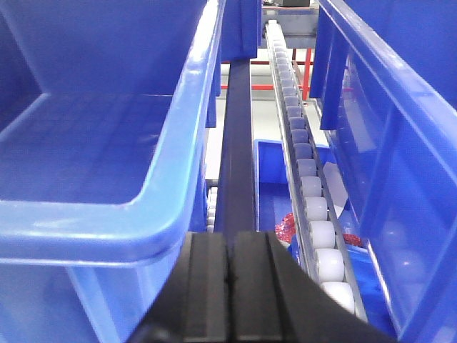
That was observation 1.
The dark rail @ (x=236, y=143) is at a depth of 46 cm.
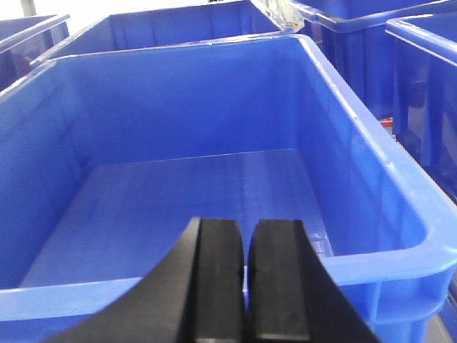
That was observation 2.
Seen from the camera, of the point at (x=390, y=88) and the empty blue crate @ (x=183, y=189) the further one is the point at (x=390, y=88).
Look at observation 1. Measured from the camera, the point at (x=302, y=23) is 105 cm away.
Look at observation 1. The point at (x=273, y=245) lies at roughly 10 cm from the camera.
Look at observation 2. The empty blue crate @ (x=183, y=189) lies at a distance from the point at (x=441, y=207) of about 37 cm.
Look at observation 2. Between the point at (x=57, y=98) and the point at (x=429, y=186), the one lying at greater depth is the point at (x=57, y=98).
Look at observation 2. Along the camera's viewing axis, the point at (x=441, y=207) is 18 cm out.
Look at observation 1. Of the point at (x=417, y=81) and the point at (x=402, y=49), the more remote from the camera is the point at (x=402, y=49).
